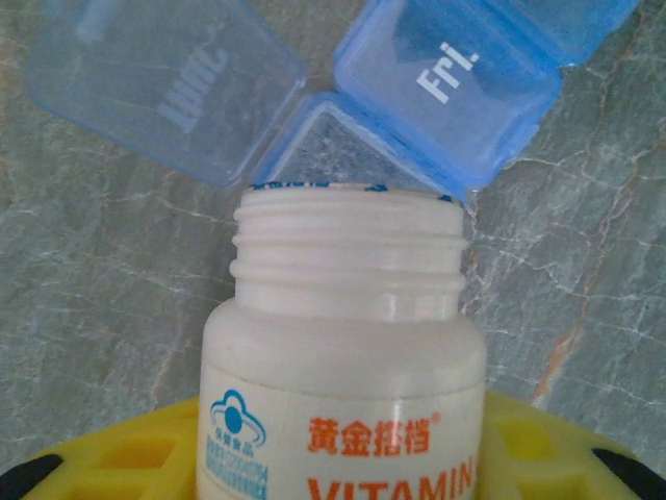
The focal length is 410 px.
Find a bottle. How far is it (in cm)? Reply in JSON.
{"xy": [343, 364], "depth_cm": 5.3}
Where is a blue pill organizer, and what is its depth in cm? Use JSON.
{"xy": [447, 83], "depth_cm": 7.8}
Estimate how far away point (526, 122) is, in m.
0.081
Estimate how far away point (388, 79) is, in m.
0.077
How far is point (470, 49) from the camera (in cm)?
7.6
